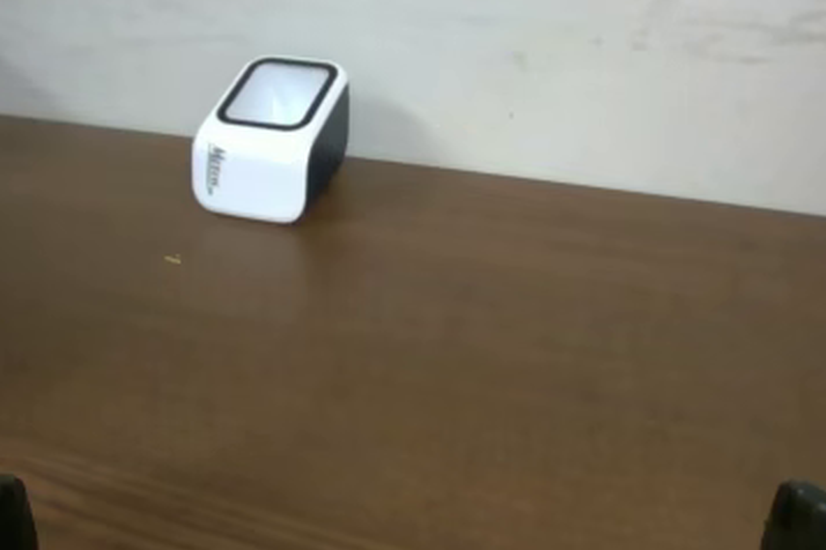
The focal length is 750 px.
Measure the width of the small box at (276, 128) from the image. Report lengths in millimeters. Close to 110 mm.
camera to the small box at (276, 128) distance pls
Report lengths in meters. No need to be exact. Roughly 0.54 m.
